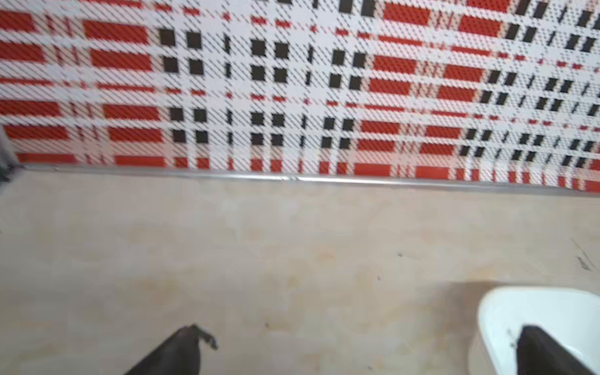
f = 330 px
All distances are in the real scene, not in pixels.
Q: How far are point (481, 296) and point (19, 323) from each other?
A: Close to 17.4 in.
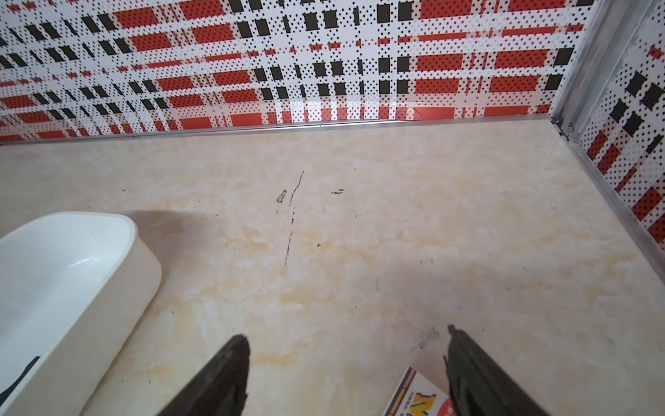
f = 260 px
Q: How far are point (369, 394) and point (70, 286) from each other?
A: Close to 13.6 in.
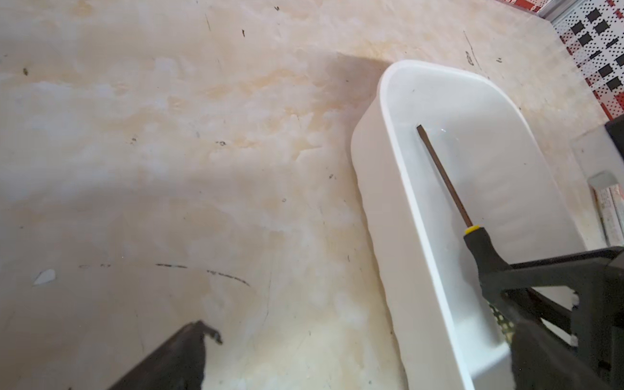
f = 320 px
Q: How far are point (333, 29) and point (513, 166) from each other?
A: Close to 8.2 in.
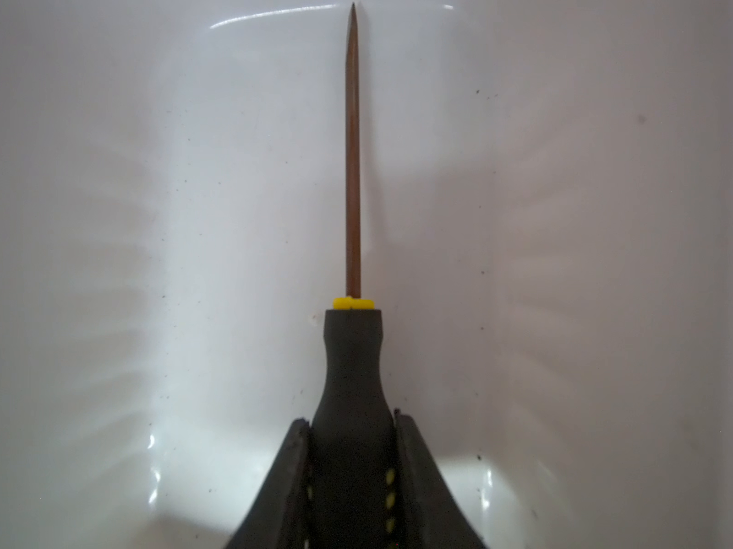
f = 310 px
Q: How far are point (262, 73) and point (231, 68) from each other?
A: Close to 0.5 in.
